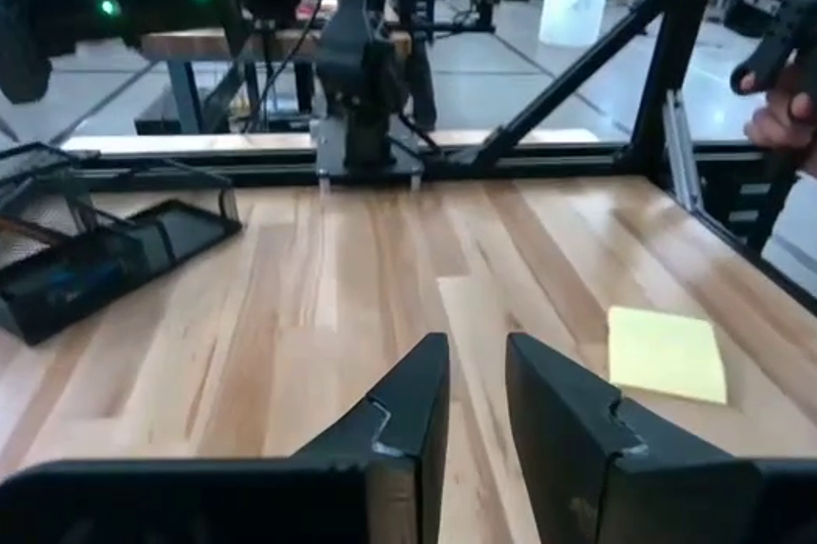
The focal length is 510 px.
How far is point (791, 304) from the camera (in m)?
0.445
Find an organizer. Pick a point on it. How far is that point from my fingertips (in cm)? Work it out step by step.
Where the fingertips would meet: pixel (486, 358), depth ≈ 11.0 cm
Organizer: pixel (47, 253), depth ≈ 40.3 cm
Ahead = object depth - fingertip depth = 40.3 - 11.0 = 29.3 cm
Right of the fingertips ≈ -32.7 cm
Down from the fingertips ≈ -3.3 cm
Straight-line distance = √(ahead² + right² + down²) = √(29.3² + (-32.7)² + (-3.3)²) = 44.0 cm
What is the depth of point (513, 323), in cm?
40.8
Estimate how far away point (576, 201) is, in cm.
60.2
